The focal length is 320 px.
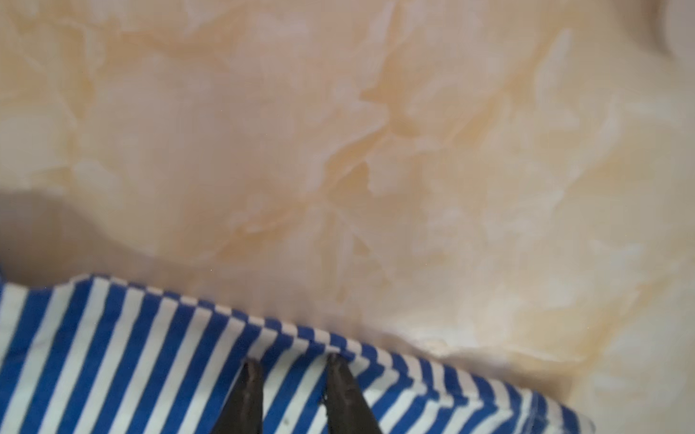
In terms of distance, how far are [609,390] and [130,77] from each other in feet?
0.571

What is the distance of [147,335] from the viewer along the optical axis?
8.4 centimetres

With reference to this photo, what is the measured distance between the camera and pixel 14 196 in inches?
2.91

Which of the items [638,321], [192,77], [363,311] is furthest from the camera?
[638,321]

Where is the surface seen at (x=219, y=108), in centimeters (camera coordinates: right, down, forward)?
(-3.6, -2.8, 8.2)

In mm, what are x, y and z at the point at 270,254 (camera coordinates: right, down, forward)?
(-23, 10, 92)

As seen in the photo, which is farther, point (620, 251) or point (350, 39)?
point (620, 251)

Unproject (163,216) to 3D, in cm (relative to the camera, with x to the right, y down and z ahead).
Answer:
(-5.3, 0.0, 8.4)

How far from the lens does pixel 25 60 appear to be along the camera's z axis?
0.227ft

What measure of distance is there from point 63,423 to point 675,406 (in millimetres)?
194

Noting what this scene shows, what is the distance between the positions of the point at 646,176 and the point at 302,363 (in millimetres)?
117

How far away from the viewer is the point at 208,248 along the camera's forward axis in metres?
0.088

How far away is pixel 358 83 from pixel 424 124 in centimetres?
2.2

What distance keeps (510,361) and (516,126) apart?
2.72 inches

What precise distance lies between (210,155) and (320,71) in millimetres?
38

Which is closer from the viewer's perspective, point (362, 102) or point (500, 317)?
point (362, 102)

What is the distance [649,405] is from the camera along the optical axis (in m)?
0.128

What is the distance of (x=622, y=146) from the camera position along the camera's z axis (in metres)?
0.109

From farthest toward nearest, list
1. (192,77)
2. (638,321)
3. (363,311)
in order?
(638,321), (363,311), (192,77)

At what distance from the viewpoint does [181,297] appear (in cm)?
8.7

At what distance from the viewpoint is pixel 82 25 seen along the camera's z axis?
0.071 meters

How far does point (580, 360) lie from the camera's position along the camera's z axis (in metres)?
0.120

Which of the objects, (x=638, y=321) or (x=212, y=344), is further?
(x=638, y=321)
